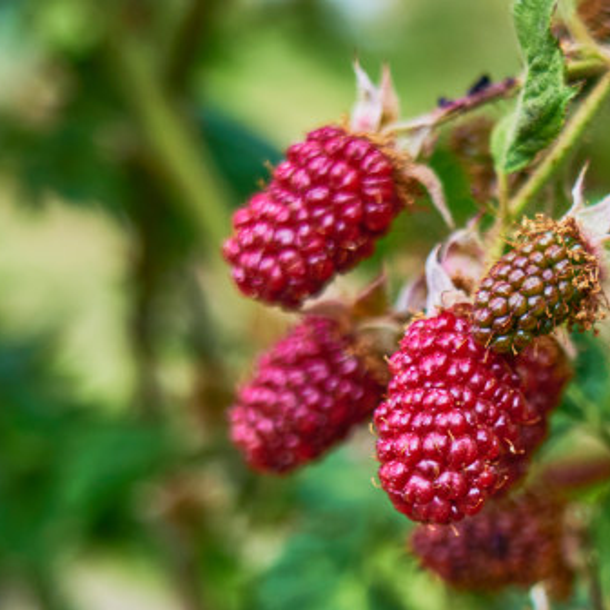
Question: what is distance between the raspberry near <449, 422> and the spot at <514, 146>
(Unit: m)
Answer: around 0.037 m

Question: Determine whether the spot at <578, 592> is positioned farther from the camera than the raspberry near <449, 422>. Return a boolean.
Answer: true

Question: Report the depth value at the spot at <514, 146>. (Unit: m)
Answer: around 0.277 m

